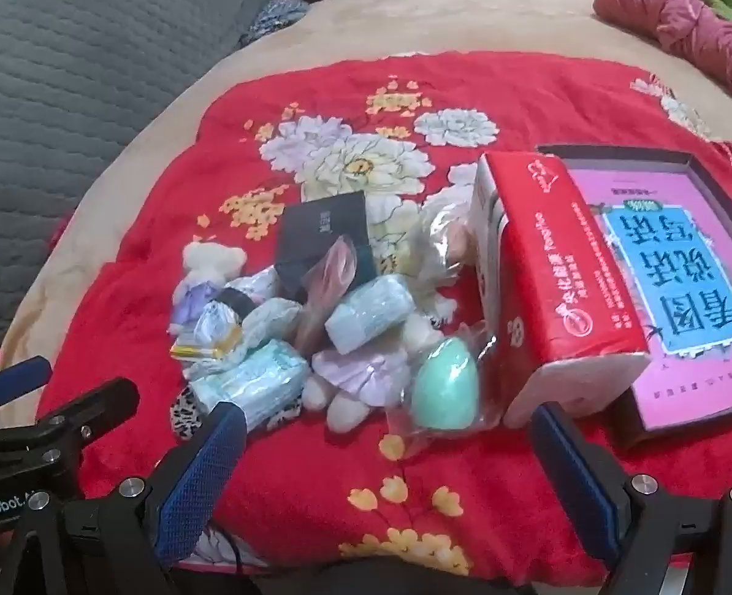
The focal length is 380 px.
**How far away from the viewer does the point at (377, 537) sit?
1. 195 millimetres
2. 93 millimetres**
1. 195 millimetres

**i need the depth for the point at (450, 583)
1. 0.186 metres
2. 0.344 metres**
1. 0.186 metres

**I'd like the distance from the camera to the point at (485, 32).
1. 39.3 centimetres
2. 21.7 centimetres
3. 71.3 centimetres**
3. 71.3 centimetres

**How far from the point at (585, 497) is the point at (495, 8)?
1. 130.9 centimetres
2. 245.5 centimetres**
1. 130.9 centimetres

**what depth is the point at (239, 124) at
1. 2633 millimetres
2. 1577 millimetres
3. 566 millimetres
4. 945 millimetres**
3. 566 millimetres

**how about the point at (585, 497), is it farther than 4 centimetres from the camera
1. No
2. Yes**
2. Yes

